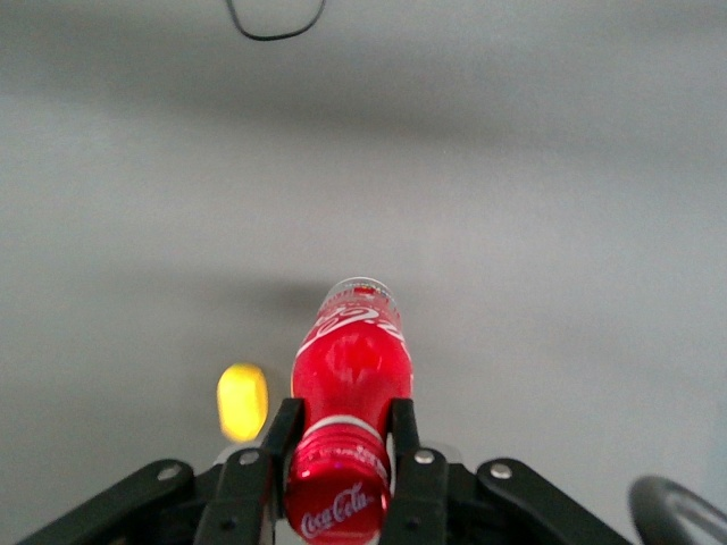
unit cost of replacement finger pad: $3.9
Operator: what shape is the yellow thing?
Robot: rounded, roughly oval
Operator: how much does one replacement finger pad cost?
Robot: $3.9
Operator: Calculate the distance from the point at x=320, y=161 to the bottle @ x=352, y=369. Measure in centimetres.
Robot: approx. 34.0 cm
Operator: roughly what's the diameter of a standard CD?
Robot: about 12 cm
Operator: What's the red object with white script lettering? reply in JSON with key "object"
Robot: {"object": "Coca-Cola bottle"}
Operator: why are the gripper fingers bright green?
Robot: They aren't green, the gripper fingers are black.
